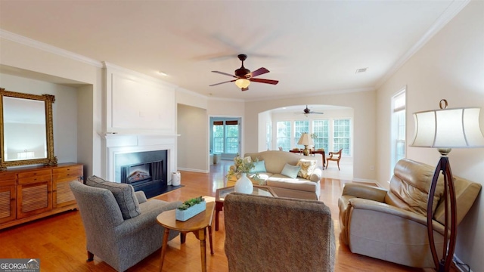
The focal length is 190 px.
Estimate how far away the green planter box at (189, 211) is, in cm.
183.9
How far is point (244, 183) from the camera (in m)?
2.719
